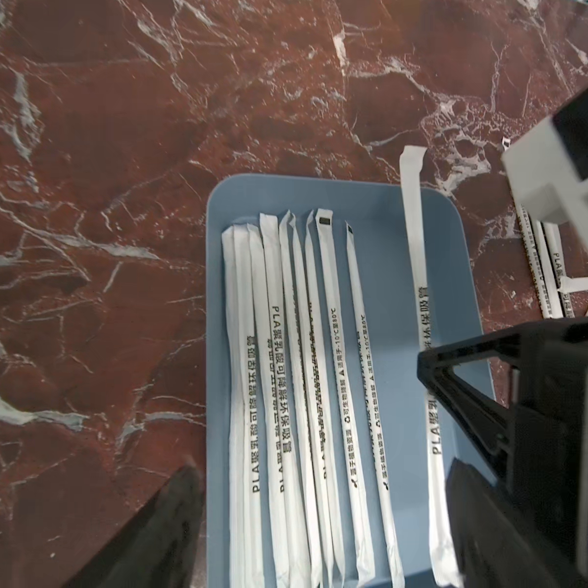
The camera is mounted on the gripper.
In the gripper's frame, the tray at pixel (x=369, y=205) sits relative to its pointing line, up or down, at 29 millimeters up.
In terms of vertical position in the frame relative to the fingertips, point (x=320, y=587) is further down.
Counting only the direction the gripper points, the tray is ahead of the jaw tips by 195 millimeters.
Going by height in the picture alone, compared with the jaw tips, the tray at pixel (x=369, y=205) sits higher.
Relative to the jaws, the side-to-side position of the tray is 35 millimeters to the right.
